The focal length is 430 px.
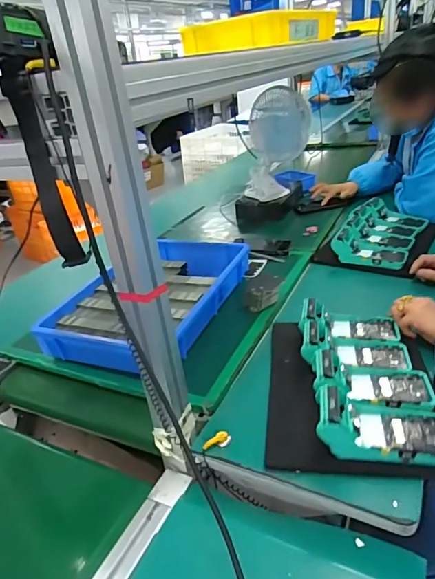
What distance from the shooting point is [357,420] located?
1.942 feet

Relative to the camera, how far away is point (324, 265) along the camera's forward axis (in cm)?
108.8

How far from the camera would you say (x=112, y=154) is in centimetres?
40.9

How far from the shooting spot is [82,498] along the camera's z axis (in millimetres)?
1039

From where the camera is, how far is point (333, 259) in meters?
1.074

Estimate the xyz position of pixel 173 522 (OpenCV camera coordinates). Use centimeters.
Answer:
(-5.7, 29.8, 55.0)

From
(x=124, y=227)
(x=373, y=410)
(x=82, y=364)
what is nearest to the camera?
(x=124, y=227)

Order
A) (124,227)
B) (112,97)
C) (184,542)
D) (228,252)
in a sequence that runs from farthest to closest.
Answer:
(228,252) → (184,542) → (124,227) → (112,97)

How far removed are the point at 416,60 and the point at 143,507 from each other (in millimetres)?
1110

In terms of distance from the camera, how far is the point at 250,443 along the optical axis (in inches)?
24.21

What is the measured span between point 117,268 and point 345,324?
49.6 centimetres

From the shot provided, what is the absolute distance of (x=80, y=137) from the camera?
0.413 metres

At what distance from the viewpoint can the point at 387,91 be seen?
1160 millimetres

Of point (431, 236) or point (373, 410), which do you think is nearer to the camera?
point (373, 410)

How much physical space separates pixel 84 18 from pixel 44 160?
139 mm

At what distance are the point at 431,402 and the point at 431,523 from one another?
284 millimetres

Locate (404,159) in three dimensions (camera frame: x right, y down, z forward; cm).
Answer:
(59.6, -41.4, 137.4)

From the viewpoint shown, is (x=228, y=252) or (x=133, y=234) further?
(x=228, y=252)

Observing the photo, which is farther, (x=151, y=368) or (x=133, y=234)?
(x=151, y=368)

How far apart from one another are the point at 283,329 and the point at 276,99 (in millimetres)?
755

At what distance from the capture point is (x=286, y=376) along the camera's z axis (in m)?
0.734

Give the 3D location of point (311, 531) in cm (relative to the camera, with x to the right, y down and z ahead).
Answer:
(11.8, 30.3, 53.9)
